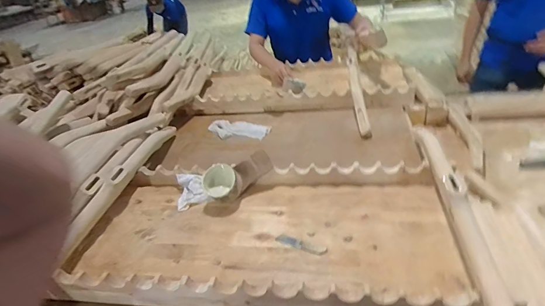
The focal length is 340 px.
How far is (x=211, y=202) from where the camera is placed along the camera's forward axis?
2.588ft

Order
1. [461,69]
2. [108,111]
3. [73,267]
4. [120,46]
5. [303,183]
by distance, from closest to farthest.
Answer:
[73,267], [303,183], [108,111], [120,46], [461,69]

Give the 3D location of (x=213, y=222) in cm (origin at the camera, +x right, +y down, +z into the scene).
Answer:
(-13.0, 15.2, 74.8)

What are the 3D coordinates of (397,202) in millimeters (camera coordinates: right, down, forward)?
(273, 109, 744)

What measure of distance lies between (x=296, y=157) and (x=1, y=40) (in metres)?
1.912

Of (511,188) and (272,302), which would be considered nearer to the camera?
(272,302)

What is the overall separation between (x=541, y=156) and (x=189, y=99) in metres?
1.182

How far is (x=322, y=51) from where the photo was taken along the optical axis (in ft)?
5.049

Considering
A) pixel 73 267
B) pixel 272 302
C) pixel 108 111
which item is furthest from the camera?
pixel 108 111

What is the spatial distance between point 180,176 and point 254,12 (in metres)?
0.996

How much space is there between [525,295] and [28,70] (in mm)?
1456

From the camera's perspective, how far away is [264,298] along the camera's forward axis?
0.553 meters

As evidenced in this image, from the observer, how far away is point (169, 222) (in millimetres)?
761

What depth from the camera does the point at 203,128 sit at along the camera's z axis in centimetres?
117.2

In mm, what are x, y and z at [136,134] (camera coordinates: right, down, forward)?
(-382, -52, 957)

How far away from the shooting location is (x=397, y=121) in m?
1.016

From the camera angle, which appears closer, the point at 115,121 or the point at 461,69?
the point at 115,121

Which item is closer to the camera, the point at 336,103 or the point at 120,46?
the point at 336,103

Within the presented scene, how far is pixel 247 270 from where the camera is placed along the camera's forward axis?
63.2cm

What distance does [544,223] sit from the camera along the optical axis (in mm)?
842

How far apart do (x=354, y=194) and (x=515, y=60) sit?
4.505 feet

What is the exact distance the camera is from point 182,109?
1.209m

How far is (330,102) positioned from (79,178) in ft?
2.581
